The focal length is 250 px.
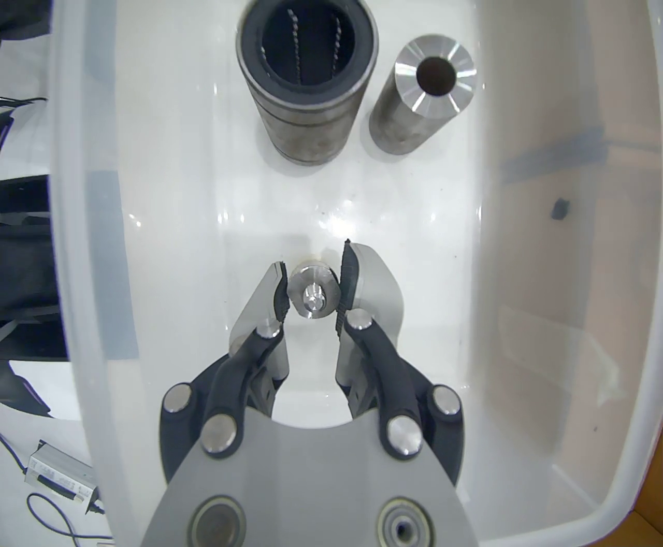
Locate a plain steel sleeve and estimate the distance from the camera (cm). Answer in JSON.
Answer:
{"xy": [420, 102], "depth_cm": 10.5}

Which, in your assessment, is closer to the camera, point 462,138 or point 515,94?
point 515,94

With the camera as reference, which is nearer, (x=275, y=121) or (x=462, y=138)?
(x=275, y=121)

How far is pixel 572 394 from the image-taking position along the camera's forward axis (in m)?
0.101

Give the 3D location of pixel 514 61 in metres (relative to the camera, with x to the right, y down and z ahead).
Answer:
(0.109, -0.114, 0.127)

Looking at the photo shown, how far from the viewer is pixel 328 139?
117mm

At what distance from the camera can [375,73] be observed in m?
0.151

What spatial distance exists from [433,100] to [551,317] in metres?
0.117

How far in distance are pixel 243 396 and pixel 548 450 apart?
0.511 ft

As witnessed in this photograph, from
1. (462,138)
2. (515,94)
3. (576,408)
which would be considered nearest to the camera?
(576,408)

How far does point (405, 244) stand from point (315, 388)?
0.387ft

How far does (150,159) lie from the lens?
0.149 meters

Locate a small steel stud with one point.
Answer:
(313,299)

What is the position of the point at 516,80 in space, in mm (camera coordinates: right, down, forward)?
(109, -103, 127)

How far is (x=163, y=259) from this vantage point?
0.156 metres

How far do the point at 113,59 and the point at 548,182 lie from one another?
0.853 feet

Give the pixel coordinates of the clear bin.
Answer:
(83, 258)

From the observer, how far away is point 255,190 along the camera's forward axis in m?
0.156

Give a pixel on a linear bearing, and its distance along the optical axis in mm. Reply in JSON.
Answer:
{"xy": [305, 102], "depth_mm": 87}

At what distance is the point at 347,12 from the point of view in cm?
8.3

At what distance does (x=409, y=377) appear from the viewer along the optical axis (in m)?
0.072
